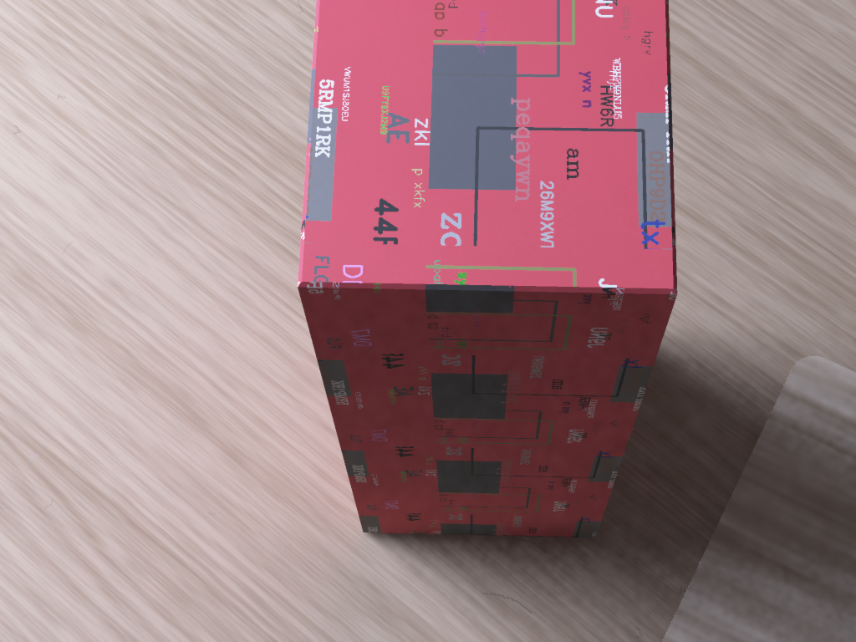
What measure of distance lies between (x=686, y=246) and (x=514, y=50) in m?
0.211

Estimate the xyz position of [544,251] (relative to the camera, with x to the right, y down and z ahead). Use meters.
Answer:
(0.022, -0.013, 0.289)

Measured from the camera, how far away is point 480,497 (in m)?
0.427

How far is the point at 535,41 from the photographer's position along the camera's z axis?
0.305 meters

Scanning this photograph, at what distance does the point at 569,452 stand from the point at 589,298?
10.2 centimetres

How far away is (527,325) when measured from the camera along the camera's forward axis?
11.92 inches

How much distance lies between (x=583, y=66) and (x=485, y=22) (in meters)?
0.022

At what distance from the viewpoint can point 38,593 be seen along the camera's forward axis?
1.530 feet

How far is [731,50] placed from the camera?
1.734 ft

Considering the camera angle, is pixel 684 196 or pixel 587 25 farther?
pixel 684 196

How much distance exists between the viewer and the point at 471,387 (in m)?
0.339

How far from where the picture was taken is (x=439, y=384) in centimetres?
33.8

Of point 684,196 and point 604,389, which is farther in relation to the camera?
point 684,196

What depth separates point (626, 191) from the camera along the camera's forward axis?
293mm

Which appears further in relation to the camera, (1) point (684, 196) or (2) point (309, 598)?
(1) point (684, 196)

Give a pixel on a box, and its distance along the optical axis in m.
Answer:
[487, 252], 0.289 m

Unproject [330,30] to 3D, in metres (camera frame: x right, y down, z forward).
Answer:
(-0.019, -0.058, 0.307)

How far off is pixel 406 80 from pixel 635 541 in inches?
8.33
